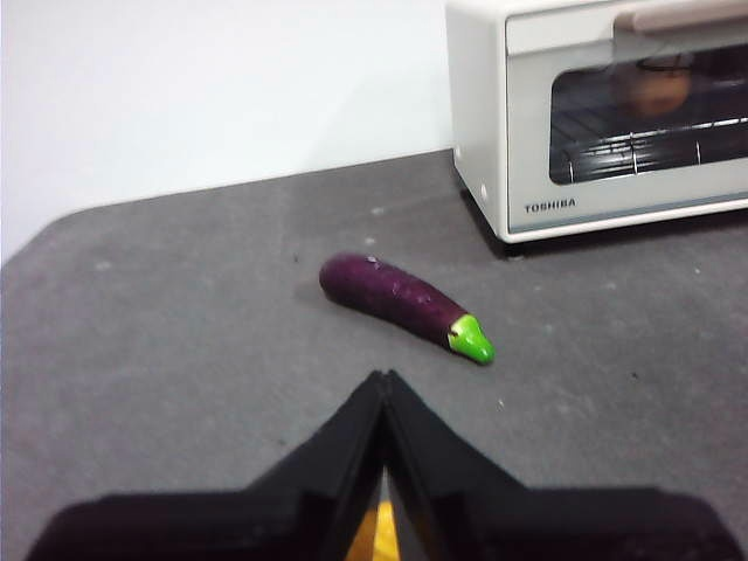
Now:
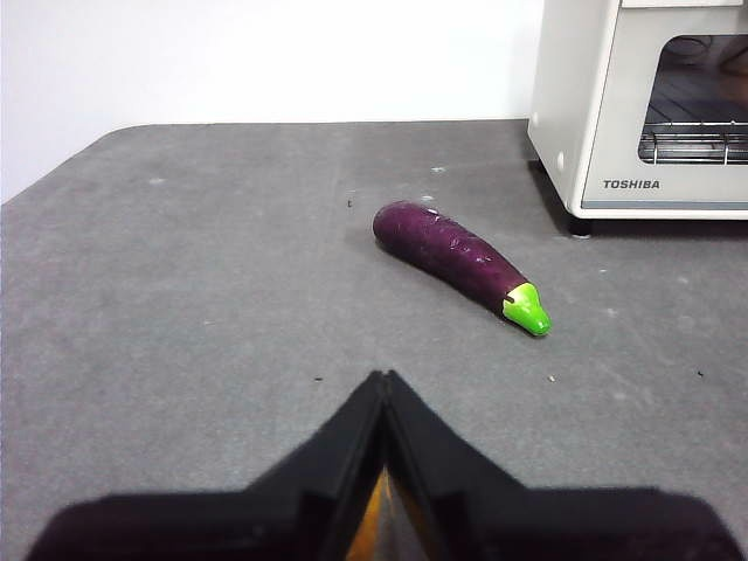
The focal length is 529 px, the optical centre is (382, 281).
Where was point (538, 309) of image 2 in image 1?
[480, 338]
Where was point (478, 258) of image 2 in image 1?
[420, 299]
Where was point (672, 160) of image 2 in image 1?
[586, 176]
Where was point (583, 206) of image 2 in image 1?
[511, 231]
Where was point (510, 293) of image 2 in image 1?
[453, 327]
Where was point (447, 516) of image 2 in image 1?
on the gripper
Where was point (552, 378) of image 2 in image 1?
[501, 402]
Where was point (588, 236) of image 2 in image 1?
[521, 257]
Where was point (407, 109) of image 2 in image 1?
[341, 156]
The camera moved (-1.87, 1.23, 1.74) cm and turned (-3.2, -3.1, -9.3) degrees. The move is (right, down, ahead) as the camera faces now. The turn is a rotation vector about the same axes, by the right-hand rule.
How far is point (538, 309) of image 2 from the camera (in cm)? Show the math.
Match in image 1: (480, 338)
Lens distortion: small
Corrected for the turn = (480, 338) rotated by (3.2, 3.1, 9.3) degrees = (501, 326)
Parallax in x = 501 − 538 = -37 px
Pixels from centre = 501 − 382 = 119 px
Depth = (focal length × move right − pixels from centre × move ahead) ÷ parallax = (529 × (-1.87) − 119 × 1.74) ÷ (-37) = (-989.23 − 207.06) ÷ (-37) = -1196.29 ÷ (-37) = 32.3 cm
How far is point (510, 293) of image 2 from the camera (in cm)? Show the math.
Match in image 1: (453, 327)
Lens distortion: small
Corrected for the turn = (453, 327) rotated by (3.2, 3.1, 9.3) degrees = (476, 311)
Parallax in x = 476 − 510 = -34 px
Pixels from centre = 476 − 382 = 94 px
Depth = (focal length × move right − pixels from centre × move ahead) ÷ parallax = (529 × (-1.87) − 94 × 1.74) ÷ (-34) = (-989.23 − 163.56) ÷ (-34) = -1152.79 ÷ (-34) = 33.9 cm
